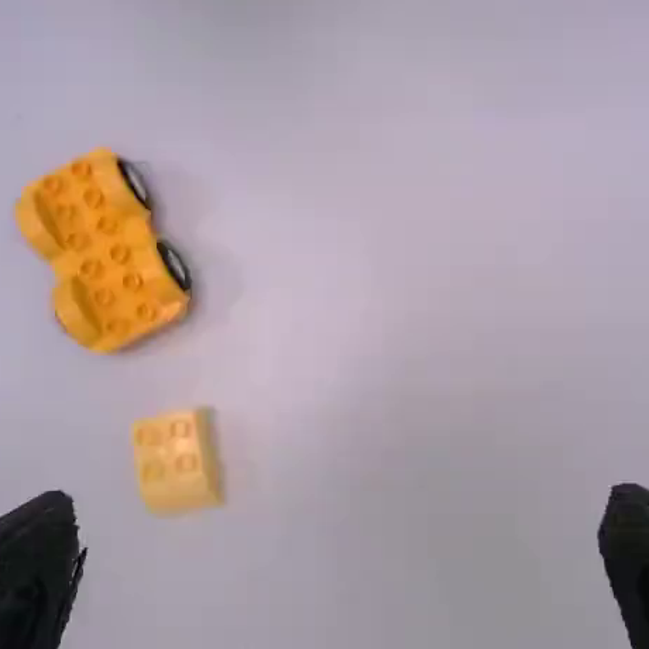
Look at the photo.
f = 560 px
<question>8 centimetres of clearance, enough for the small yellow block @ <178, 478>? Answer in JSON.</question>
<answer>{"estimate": true}</answer>
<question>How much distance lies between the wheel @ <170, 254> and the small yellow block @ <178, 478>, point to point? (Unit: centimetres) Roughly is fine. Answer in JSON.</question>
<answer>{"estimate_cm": 11}</answer>
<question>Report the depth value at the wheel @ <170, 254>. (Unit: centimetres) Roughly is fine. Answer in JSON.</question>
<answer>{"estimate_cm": 27}</answer>
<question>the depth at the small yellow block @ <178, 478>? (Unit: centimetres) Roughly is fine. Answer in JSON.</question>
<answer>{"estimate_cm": 25}</answer>
